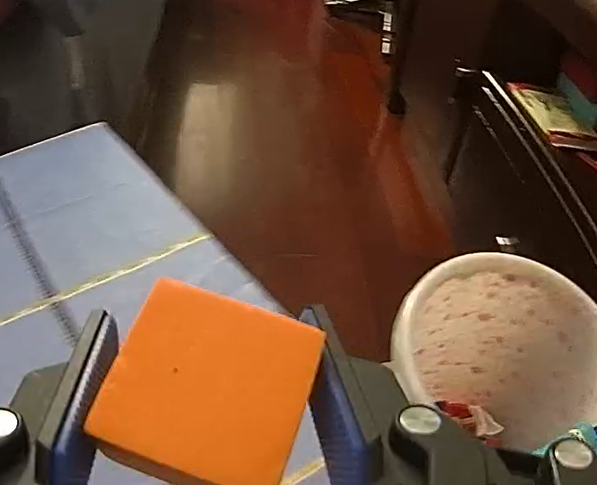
Tell me which of the spot at pixel (56,304) and the spot at pixel (440,272) is more distant from the lens. Tell me briefly. The spot at pixel (440,272) is the farther one.
Tell me which of the spot at pixel (420,302) and the spot at pixel (433,425) is more distant from the lens. Tell me briefly. The spot at pixel (420,302) is the farther one.
Tell me which of the spot at pixel (528,122) and the spot at pixel (575,334) is more distant from the lens. Tell me briefly. The spot at pixel (528,122) is the farther one.
the camera and the spot at pixel (47,207) more than 70 centimeters apart? (yes/no) no
